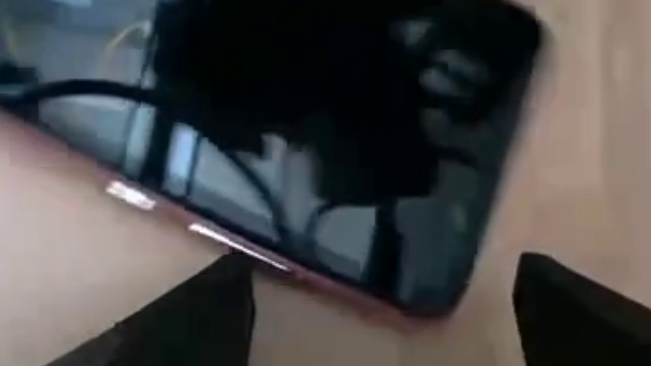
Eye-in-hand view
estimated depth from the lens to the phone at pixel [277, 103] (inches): 4.2
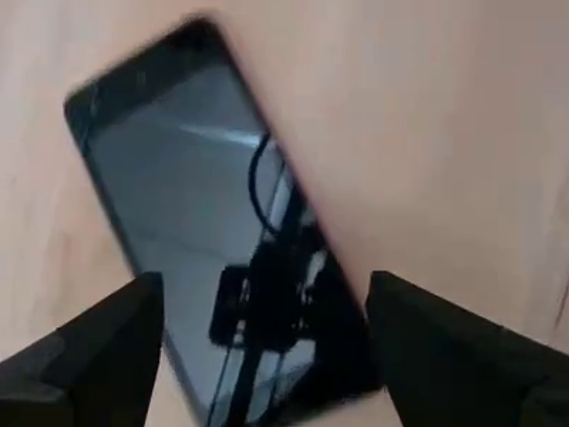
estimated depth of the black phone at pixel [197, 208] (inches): 7.0
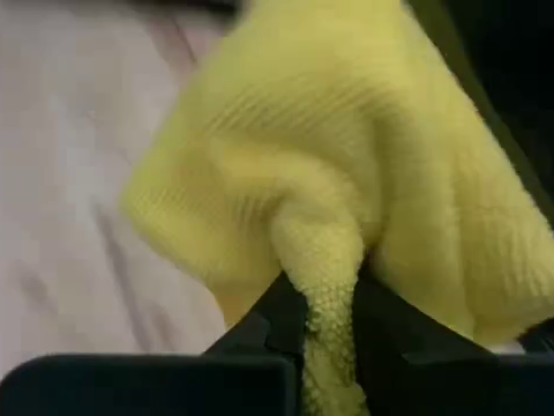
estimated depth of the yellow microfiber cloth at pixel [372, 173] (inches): 3.6
